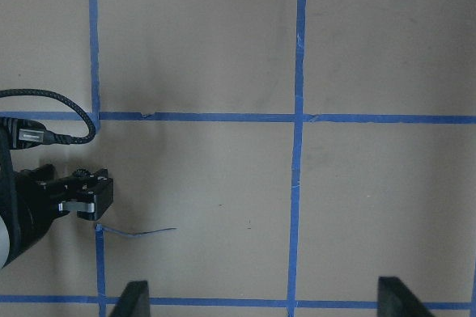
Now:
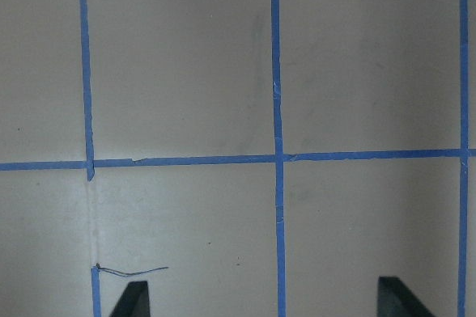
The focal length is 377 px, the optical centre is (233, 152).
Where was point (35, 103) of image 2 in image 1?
[37, 47]
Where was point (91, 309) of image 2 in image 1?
[94, 268]
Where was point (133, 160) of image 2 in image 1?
[143, 114]
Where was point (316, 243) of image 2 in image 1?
[332, 210]
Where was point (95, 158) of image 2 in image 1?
[102, 110]
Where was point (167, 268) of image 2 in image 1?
[175, 229]
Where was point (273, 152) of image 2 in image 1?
[292, 111]
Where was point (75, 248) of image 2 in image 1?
hidden
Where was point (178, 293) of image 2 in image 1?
[185, 256]
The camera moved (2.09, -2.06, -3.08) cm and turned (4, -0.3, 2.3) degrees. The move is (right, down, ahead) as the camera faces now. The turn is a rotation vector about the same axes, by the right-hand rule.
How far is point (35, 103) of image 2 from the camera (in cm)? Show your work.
Same point in image 1: (37, 47)
Lens distortion: small
Without the rotation = (37, 47) rotated by (-4, 0.3, -2.3) degrees = (39, 83)
Disparity in y = 83 - 103 = -20 px
Pixels from centre = 83 - 152 = -69 px
Depth = (focal length × move down - pixels from centre × move ahead) / disparity = (377 × (-2.06) - (-69) × (-3.08)) / (-20) = (-776.62 - 212.52) / (-20) = -989.14 / (-20) = 49.5 cm
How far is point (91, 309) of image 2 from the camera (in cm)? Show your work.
Same point in image 1: (94, 268)
Lens distortion: small
Without the rotation = (94, 268) rotated by (-4, 0.3, -2.3) degrees = (98, 303)
Disparity in x = 98 - 91 = 7 px, too small to triangulate
Depth by eye ≈ 50.5 cm
